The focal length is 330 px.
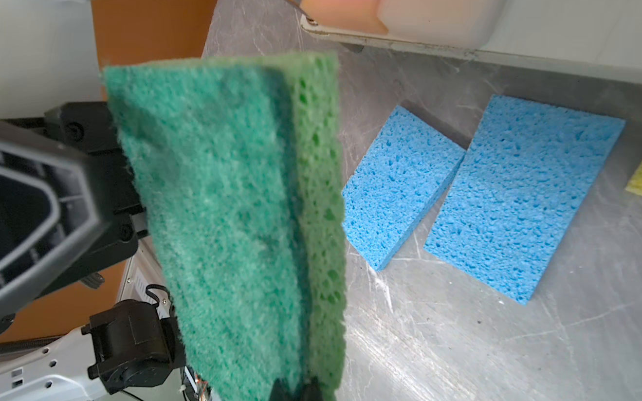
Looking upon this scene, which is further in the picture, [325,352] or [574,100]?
[574,100]

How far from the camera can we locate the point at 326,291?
0.077 m

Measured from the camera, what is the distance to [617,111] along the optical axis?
223 millimetres

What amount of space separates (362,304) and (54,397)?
1.065 ft

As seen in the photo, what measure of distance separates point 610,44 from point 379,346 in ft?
0.824

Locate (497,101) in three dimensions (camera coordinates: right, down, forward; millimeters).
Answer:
(127, -67, 250)

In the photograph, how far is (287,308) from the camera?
79 mm

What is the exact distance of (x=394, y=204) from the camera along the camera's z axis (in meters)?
0.292

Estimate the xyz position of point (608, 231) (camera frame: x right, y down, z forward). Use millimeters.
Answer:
(178, 19, 219)

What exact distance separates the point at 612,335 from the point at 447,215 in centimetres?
11.5

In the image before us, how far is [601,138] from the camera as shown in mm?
213

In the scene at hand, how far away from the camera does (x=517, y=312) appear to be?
24.3 centimetres

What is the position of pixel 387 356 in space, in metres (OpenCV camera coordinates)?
(0.058, 0.131, 0.297)

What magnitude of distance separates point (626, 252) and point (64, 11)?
322 millimetres

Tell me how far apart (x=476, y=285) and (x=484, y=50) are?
0.514 ft

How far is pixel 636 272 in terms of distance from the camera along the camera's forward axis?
0.210 m

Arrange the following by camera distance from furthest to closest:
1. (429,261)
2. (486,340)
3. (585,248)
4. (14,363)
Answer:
(14,363), (429,261), (486,340), (585,248)

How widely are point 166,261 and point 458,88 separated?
0.863 ft

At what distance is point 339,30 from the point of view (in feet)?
0.926

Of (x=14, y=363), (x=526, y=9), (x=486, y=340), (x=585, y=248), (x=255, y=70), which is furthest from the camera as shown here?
(x=14, y=363)

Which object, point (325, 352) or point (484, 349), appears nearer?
point (325, 352)

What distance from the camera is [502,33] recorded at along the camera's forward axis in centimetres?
20.8

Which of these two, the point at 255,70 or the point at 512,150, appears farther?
the point at 512,150
